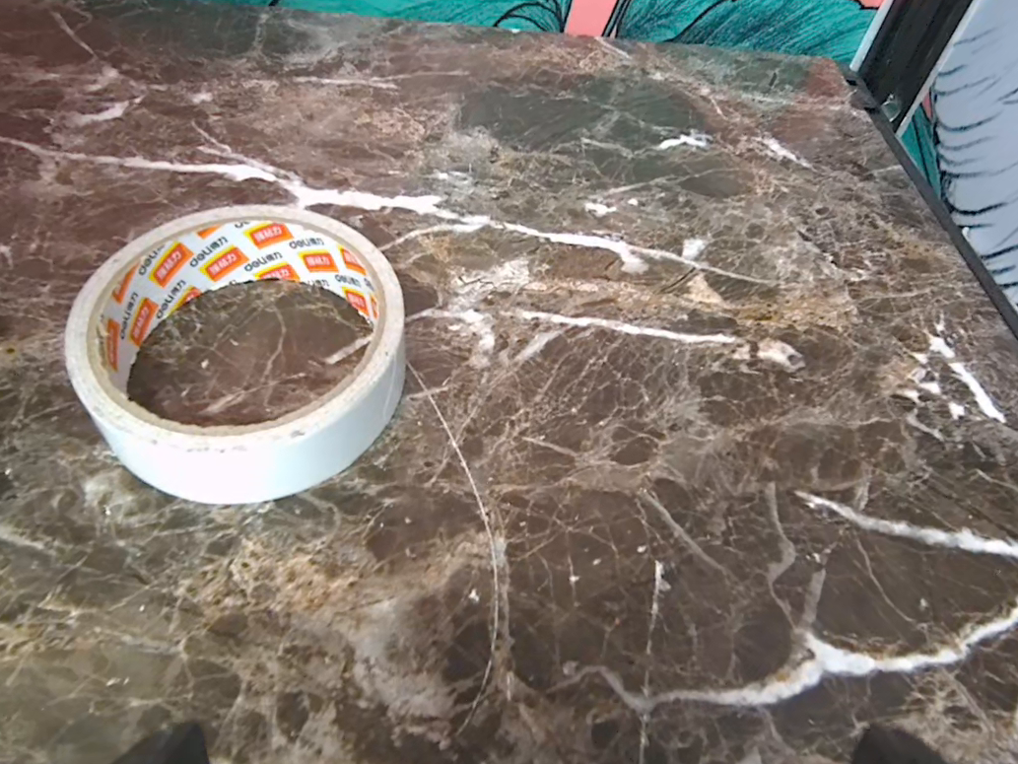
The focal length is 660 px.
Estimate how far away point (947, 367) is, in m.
0.249
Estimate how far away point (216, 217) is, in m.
0.214
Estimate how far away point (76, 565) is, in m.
0.168
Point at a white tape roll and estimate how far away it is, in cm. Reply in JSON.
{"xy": [232, 246], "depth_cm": 22.0}
